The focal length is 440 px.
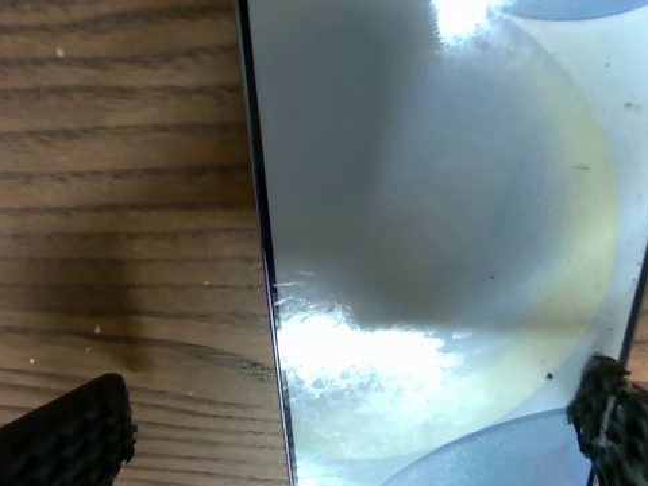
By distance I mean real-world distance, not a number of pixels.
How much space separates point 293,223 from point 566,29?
0.062m

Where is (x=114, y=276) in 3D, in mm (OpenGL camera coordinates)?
(-46, -7, -97)

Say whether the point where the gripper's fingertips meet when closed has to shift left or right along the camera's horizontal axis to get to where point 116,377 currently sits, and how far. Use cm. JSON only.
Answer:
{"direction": "left", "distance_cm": 4.7}

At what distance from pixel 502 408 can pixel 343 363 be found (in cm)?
4.1

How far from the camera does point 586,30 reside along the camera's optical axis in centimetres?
7.5

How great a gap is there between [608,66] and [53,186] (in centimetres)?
10.9

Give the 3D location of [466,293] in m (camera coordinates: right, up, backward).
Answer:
(0.031, -0.011, -0.095)

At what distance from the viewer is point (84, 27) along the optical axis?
79 mm

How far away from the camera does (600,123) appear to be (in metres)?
0.081

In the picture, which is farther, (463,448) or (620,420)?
(463,448)

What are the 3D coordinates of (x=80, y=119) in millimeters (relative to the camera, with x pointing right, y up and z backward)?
(-46, 23, -85)

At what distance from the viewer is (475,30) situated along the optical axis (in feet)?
0.250

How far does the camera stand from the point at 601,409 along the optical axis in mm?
82

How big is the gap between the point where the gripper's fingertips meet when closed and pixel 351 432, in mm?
21

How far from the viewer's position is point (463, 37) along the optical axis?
0.077 m

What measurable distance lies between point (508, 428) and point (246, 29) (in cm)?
10.8

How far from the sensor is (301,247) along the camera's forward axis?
94 mm

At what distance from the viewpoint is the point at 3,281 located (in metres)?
0.099

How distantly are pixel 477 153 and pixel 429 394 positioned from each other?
0.058 m

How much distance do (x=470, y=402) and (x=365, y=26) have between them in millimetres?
87

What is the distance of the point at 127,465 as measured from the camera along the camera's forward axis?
0.118 m

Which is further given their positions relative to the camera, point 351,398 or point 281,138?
point 351,398

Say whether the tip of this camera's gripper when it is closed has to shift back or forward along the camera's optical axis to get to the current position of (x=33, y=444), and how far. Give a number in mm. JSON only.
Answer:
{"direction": "back", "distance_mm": 26}

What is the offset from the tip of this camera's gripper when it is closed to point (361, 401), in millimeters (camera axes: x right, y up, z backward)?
(6, -5, -12)
